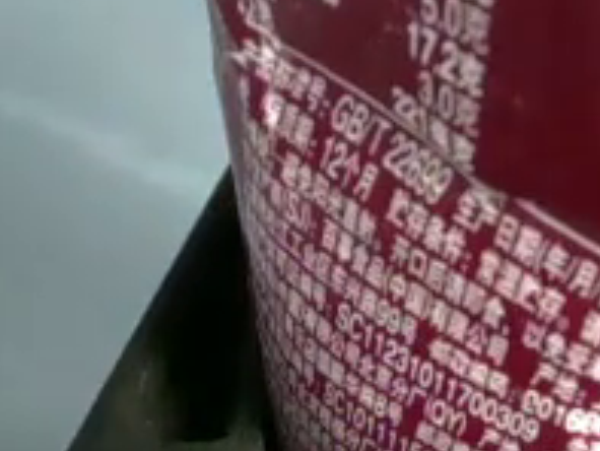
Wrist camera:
Along the viewing direction, how far away is the surface at (x=153, y=242)? -> 227 mm, roughly.
How far away from the viewer does the surface at (x=108, y=214) sit? -> It's 232 mm away.
Distance of the surface at (x=165, y=163) from the lens? -> I'd estimate 245 mm.
What's the difference between how far the surface at (x=1, y=22) is and how far the surface at (x=165, y=208) is from the camera? -> It's 41 mm deeper.
how far away is the surface at (x=4, y=358) from the camera in this shot -> Approximately 205 mm.
